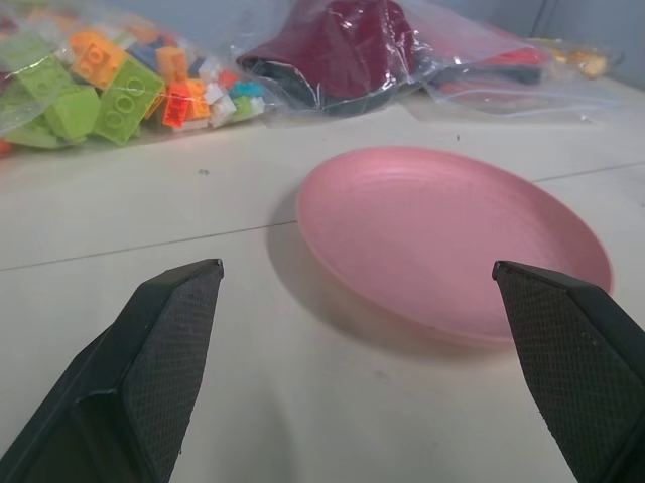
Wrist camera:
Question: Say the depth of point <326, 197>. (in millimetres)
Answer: That's 289 mm.

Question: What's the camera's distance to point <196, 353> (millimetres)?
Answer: That's 85 mm.

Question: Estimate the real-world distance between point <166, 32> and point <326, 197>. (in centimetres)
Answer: That's roughly 25.8 cm.

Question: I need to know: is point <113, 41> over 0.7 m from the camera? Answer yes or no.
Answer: no

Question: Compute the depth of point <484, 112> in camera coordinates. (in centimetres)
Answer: It's about 51.6 cm away.

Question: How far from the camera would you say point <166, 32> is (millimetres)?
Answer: 391 mm.

